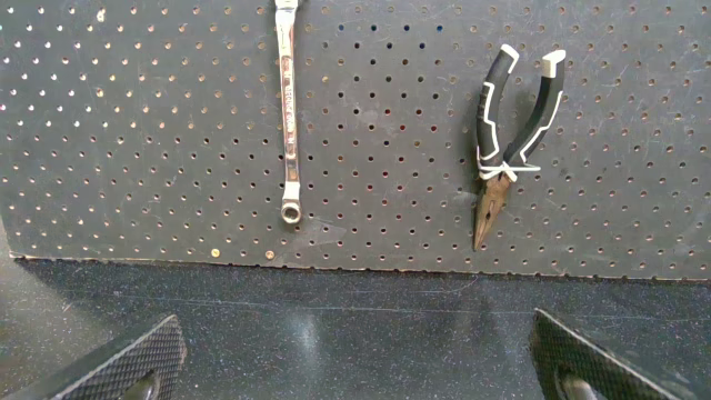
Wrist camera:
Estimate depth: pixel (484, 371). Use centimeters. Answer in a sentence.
It's about 24.9 cm away.
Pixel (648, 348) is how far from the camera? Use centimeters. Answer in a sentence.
It's roughly 26.6 cm from the lens.
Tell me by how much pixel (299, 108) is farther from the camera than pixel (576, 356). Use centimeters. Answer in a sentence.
Depth difference is 22.9 cm.
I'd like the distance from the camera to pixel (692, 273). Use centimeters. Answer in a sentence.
It's about 31.9 cm away.
